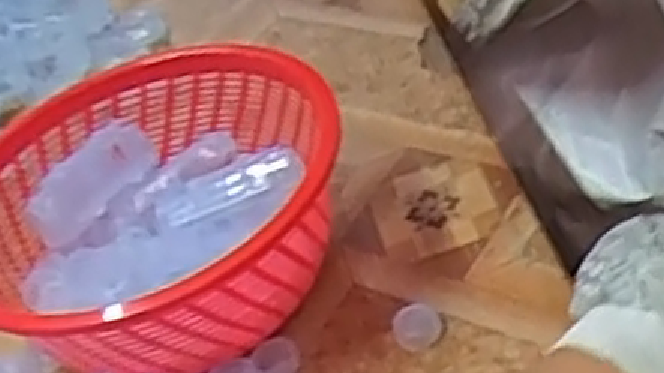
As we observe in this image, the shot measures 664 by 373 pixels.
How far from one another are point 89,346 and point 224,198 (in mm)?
98

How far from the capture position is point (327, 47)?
2.190ft

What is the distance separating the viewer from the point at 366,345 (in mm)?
486

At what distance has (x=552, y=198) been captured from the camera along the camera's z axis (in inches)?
30.60

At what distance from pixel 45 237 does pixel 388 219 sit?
16.6 centimetres

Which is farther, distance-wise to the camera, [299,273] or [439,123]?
[439,123]

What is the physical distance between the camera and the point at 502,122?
2.615 ft

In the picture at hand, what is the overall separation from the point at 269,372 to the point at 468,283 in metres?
0.097

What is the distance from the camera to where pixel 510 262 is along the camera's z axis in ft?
1.637

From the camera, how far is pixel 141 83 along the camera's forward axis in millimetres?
561

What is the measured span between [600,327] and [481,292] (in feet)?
0.527

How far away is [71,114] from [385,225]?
6.50 inches

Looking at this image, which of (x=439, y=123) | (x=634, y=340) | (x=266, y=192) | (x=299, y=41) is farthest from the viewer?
(x=299, y=41)

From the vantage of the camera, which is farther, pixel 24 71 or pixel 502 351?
pixel 24 71

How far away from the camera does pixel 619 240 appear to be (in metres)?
0.343

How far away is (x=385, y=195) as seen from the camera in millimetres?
560

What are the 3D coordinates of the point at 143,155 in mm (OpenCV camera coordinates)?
(-93, -15, 555)

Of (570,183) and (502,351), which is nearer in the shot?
(502,351)

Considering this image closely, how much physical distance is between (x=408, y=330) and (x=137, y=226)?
0.143 metres

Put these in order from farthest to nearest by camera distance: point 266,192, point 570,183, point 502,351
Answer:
point 570,183 > point 266,192 > point 502,351

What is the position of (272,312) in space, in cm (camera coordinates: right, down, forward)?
(-2.6, 5.4, 47.9)

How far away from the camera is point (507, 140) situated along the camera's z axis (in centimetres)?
79.2

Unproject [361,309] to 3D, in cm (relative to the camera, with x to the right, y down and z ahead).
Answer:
(1.4, 5.6, 50.4)
